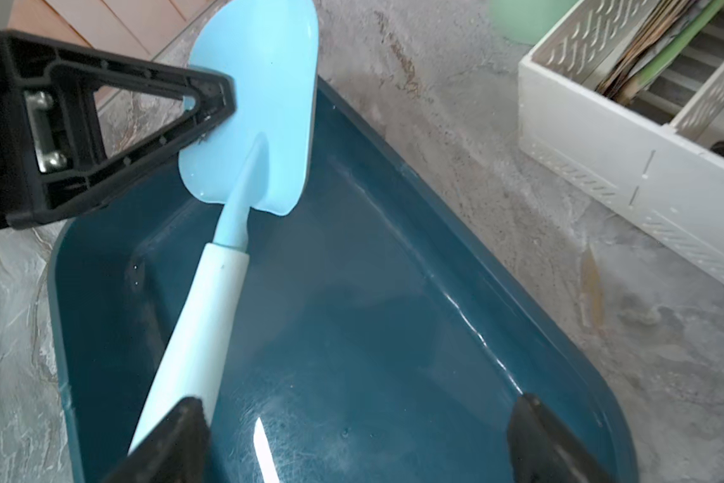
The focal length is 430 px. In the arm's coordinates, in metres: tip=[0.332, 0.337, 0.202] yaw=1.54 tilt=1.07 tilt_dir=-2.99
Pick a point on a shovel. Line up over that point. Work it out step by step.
Shovel: pixel (243, 169)
Where the gripper would land: (467, 454)
Offset right in the picture ≈ -0.063 m
Offset up in the picture ≈ 0.091 m
Picture right, in the arm's axes = (cos(yaw), sin(yaw)) = (cos(1.54), sin(1.54)) = (0.031, 1.000)
Picture up, in the arm's axes = (-sin(yaw), cos(yaw)) = (-1.000, 0.031)
Move = offset right × picture right + offset up × picture up = -0.063 × (0.031, 1.000) + 0.091 × (-1.000, 0.031) = (-0.093, -0.060) m
Goal = tip + move = (0.332, 0.337) + (-0.093, -0.060) = (0.239, 0.277) m
Distance to move = √((-0.093)² + (-0.060)²) = 0.111 m
Already lined up (within 0.02 m)? 0.111 ≥ 0.02, so no
